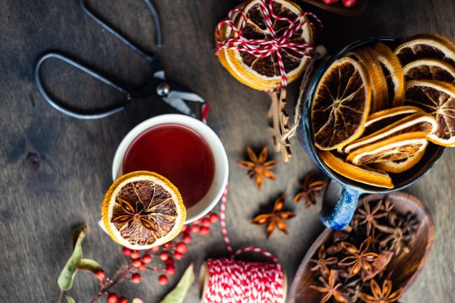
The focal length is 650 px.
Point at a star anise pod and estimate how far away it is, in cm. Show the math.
Pixel: (275, 217)
Edge pixels: (259, 224), (284, 207)
Apparent size = sqrt((284 - 259)^2 + (224 - 207)^2) = 30 px
Actual size: about 2.3 cm
Depth = focal length * actual size / apparent size = 650 * 2.3 / 30 = 49.8 cm
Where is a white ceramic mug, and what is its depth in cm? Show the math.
Pixel: (209, 139)
Edge pixels: (135, 127), (226, 184)
Apparent size = sqrt((226 - 135)^2 + (184 - 127)^2) = 107 px
Actual size: about 7.5 cm
Depth = focal length * actual size / apparent size = 650 * 7.5 / 107 = 45.6 cm
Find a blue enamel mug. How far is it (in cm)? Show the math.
Pixel: (349, 186)
Edge pixels: (341, 50), (348, 223)
Apparent size = sqrt((348 - 341)^2 + (223 - 50)^2) = 173 px
Actual size: about 11.3 cm
Depth = focal length * actual size / apparent size = 650 * 11.3 / 173 = 42.5 cm
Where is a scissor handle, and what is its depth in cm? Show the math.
Pixel: (85, 71)
Edge pixels: (35, 66), (118, 112)
Apparent size = sqrt((118 - 35)^2 + (112 - 66)^2) = 95 px
Actual size: about 7.0 cm
Depth = focal length * actual size / apparent size = 650 * 7.0 / 95 = 47.9 cm
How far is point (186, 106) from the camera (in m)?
0.485
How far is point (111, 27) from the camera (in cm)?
48.8
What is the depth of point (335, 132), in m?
0.410
